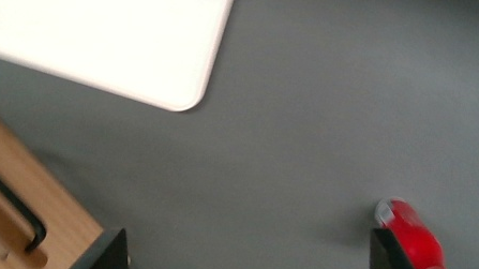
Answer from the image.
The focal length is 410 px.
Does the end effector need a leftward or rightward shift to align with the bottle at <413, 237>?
Right.

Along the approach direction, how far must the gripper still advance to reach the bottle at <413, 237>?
About 28.8 centimeters.

